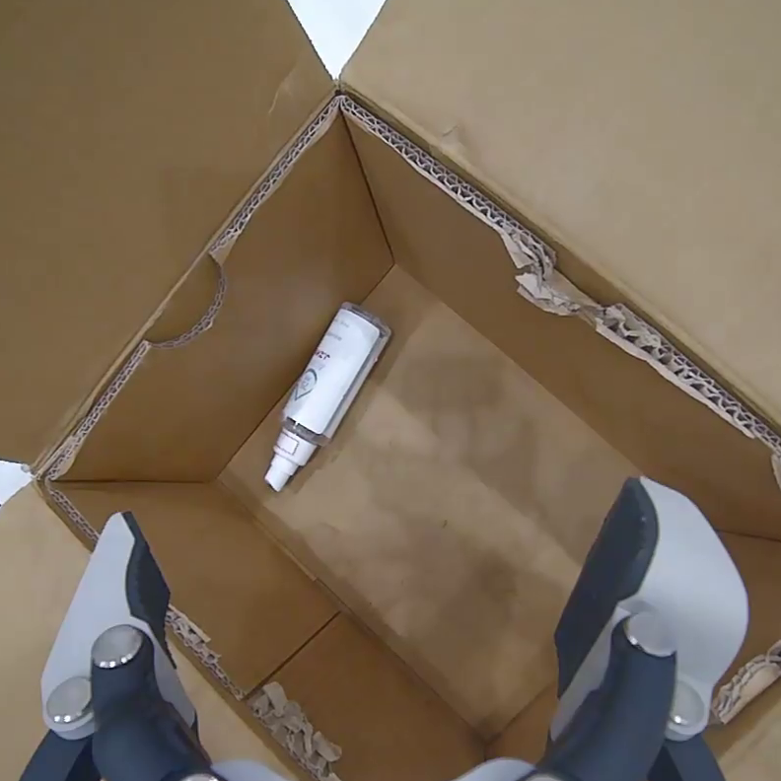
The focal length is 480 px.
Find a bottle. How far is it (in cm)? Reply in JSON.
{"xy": [324, 389], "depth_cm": 32.2}
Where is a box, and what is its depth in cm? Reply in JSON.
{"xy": [666, 139], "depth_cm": 16.6}
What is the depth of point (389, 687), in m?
0.307
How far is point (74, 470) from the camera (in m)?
0.242
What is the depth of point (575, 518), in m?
0.327
